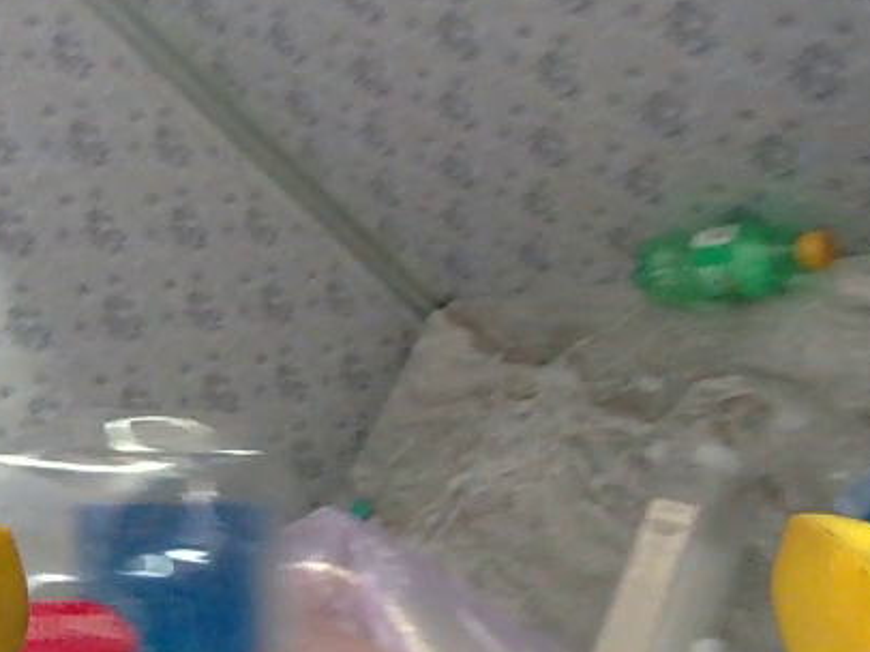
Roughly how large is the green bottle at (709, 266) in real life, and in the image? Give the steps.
True size ≈ 15.9 cm
Edge pixels: (638, 285), (831, 236)
Size in pixels = √((831 - 638)² + (285 - 236)²) = 199 px
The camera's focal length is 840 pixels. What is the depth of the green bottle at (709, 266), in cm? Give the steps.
Depth = focal length × true size / size in pixels = 840 × 15.9 / 199 = 67.1 cm
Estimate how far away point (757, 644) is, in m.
0.499
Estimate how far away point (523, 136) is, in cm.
73.3
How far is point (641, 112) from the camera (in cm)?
64.8
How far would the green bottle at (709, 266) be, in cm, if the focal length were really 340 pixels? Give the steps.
Depth = focal length × true size / size in pixels = 340 × 15.9 / 199 = 27.2 cm
